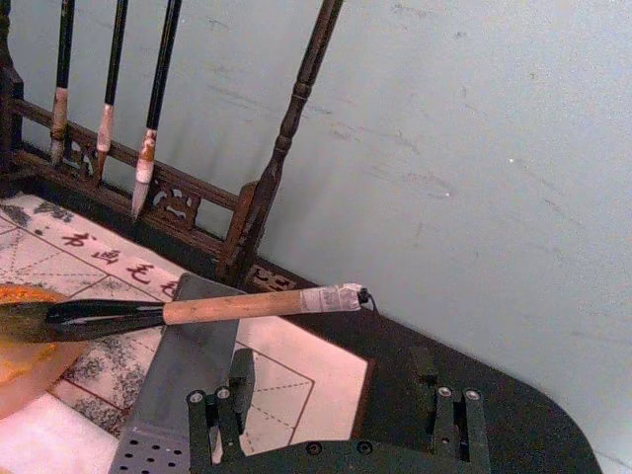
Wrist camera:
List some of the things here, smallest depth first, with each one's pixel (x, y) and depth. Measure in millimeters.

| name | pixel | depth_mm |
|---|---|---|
| orange bowl | [27, 370] | 226 |
| wooden handle calligraphy brush | [81, 320] | 241 |
| wooden handle calligraphy brush | [145, 162] | 307 |
| wooden handle calligraphy brush | [59, 108] | 309 |
| white calligraphy practice mat | [307, 387] | 310 |
| wooden handle calligraphy brush | [104, 136] | 311 |
| dark wooden brush rack | [174, 198] | 331 |

